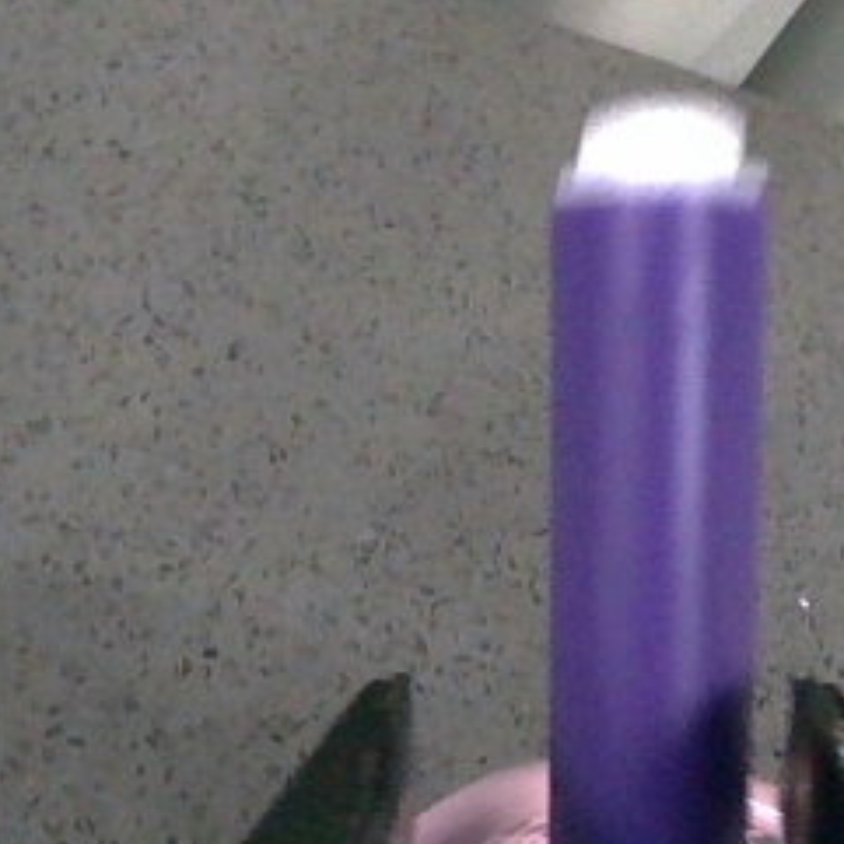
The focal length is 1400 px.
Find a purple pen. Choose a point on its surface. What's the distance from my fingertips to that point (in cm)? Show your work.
Where the fingertips would meet: at (580, 735), depth ≈ 10.2 cm
Purple pen: at (663, 208), depth ≈ 9.0 cm
Ahead = object depth − fingertip depth = 9.0 − 10.2 = -1.2 cm
Right of the fingertips ≈ 0.4 cm
Down from the fingertips ≈ -3.6 cm
Distance = √(ahead² + right² + down²) = √((-1.2)² + 0.4² + (-3.6)²) = 3.8 cm
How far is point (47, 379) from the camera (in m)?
0.25
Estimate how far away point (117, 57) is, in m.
0.32
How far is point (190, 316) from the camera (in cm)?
28.0
